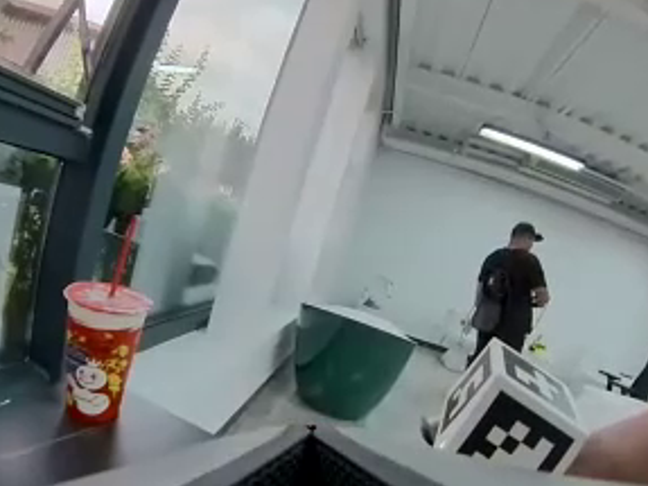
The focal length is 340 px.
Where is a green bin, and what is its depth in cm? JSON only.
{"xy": [351, 358], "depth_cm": 190.6}
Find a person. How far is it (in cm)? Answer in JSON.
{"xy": [509, 292], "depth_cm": 232.3}
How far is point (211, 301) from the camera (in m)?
1.963
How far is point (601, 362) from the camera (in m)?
3.881
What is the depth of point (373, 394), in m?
2.022
